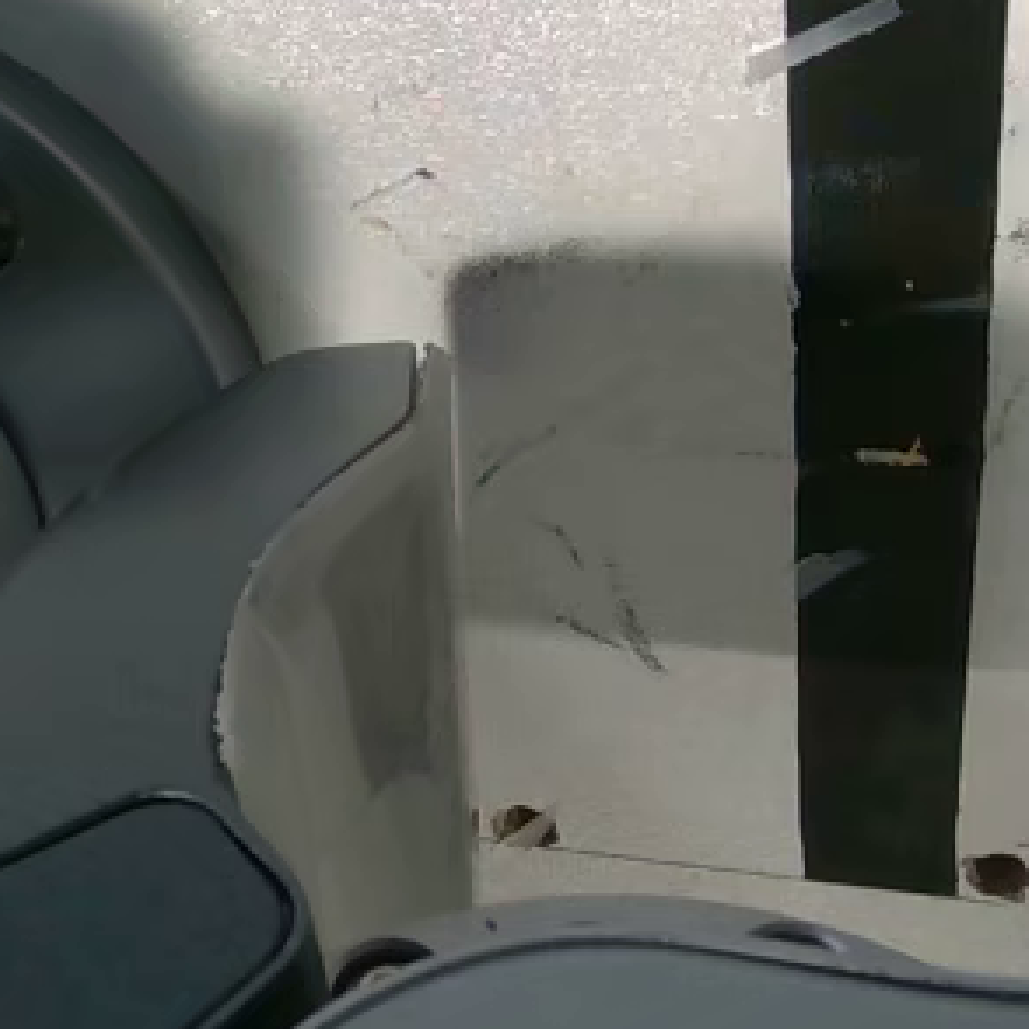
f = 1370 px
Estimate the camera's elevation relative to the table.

14.4 cm

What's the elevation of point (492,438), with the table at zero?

0.0 cm

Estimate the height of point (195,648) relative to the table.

8.7 cm

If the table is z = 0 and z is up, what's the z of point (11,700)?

9.3 cm

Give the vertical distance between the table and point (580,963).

10.4 cm

